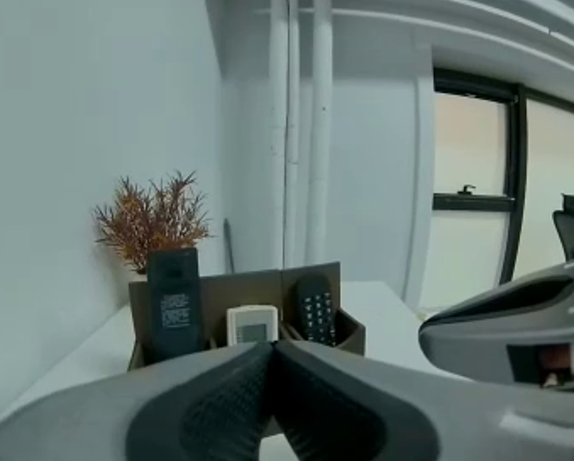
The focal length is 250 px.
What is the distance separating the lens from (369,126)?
123.6cm

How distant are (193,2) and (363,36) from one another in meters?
0.87

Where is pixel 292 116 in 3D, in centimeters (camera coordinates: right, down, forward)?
(2.5, -49.6, 105.1)

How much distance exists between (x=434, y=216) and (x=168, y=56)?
5.646 ft

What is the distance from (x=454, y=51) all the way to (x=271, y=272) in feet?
5.64

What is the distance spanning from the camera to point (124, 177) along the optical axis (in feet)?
1.62

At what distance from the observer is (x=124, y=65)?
17.24 inches

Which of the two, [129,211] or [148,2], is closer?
[129,211]

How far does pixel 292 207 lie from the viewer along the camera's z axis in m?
1.14

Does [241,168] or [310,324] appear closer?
[310,324]

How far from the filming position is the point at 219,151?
3.958 ft

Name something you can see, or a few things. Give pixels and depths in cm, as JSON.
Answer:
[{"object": "remotes", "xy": [253, 326], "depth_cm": 24.9}]

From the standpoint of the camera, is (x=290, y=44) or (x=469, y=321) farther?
(x=290, y=44)

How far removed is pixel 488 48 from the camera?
1.12 meters

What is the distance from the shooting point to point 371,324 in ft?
1.52

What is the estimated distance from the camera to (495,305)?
4.94 inches

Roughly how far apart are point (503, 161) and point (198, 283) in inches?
89.83

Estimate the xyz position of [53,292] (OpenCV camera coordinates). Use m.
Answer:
(-0.362, 0.100, 0.307)
